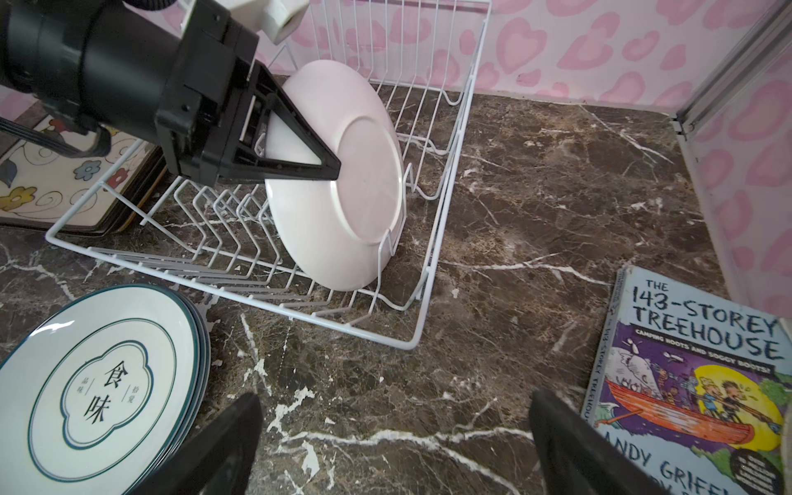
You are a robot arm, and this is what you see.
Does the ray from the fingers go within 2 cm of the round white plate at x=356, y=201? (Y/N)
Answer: N
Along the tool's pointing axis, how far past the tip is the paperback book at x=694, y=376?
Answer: Something like 0.108 m.
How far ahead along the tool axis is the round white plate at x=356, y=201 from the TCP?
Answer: The round white plate at x=356, y=201 is 0.178 m ahead.
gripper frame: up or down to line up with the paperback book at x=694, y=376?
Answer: Move the gripper down.
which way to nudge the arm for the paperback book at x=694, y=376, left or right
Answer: Right, judging by the image.
